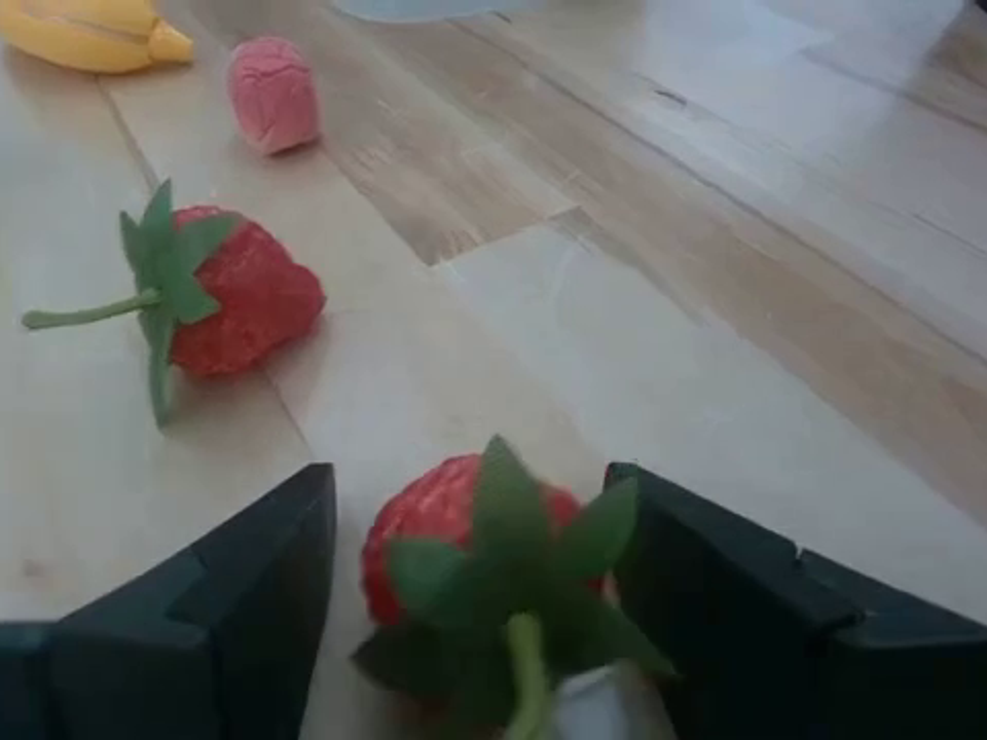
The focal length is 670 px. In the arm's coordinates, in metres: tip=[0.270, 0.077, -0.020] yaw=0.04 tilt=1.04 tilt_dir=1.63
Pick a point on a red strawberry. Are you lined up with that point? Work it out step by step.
Red strawberry: pixel (469, 543)
Going straight down, the gripper lands at: (473, 506)
Offset right in the image ≈ -0.003 m
Offset up in the image ≈ -0.020 m
Image right, in the arm's axes = (cos(yaw), sin(yaw)) = (cos(0.04), sin(0.04)) = (0.999, 0.040)
Image up, in the arm's axes = (-sin(yaw), cos(yaw)) = (-0.040, 0.999)
Move = offset right × image right + offset up × image up = -0.003 × (0.999, 0.040) + (-0.020) × (-0.040, 0.999) = (-0.002, -0.020) m
New position = tip + move = (0.270, 0.077) + (-0.002, -0.020) = (0.268, 0.057) m
Length of the move = √((-0.002)² + (-0.020)²) = 0.02010 m
Lined up (within 0.02 m)? 0.02010 ≥ 0.02, so no
